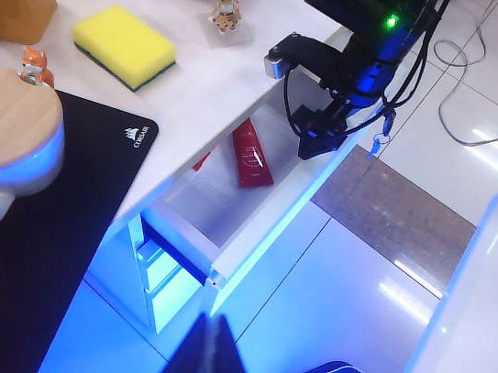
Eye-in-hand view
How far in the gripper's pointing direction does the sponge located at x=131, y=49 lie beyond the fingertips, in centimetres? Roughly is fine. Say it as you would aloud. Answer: forty centimetres
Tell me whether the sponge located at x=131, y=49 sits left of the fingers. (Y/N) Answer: Y
